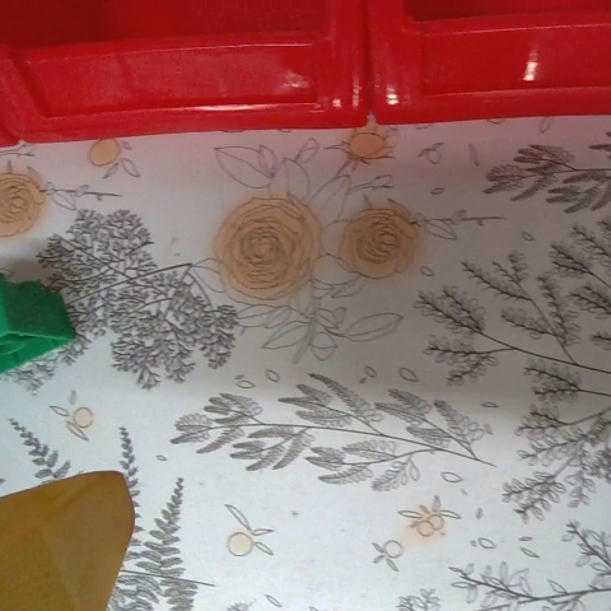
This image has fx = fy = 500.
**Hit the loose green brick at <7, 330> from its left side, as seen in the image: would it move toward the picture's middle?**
yes

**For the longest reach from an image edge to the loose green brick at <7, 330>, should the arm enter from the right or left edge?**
right

